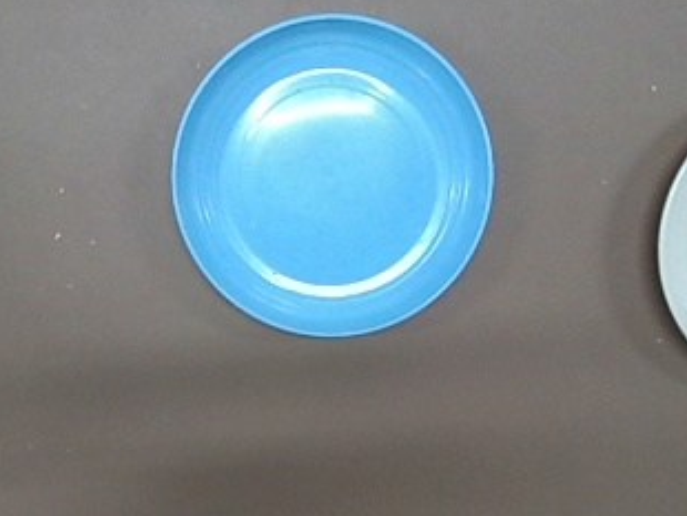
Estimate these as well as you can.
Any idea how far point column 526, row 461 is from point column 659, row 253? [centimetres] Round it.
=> That's roughly 16 centimetres.
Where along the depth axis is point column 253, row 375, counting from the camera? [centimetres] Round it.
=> It's about 57 centimetres away.
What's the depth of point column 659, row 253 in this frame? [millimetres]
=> The camera is 558 millimetres from point column 659, row 253.
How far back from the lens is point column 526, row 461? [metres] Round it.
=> Roughly 0.59 metres from the viewpoint.
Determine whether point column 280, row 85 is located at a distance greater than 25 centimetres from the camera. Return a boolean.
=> True
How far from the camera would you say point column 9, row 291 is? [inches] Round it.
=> I'd say 21 inches.
